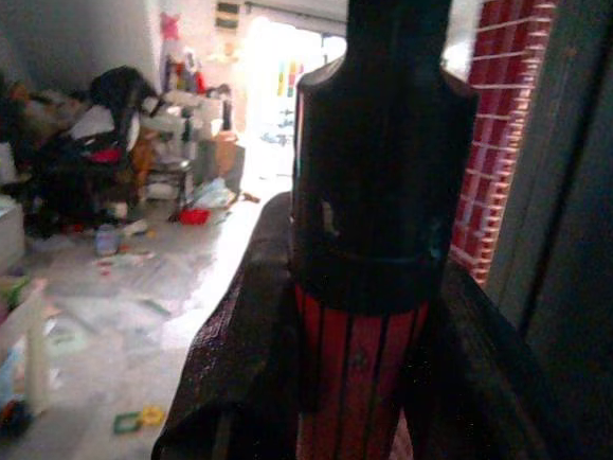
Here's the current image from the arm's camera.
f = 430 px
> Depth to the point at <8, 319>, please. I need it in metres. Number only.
1.006
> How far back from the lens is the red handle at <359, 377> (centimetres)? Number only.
6.8
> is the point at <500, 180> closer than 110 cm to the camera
Yep.
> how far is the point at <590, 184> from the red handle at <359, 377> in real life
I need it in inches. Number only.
28.9
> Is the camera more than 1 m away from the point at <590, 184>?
Nope.
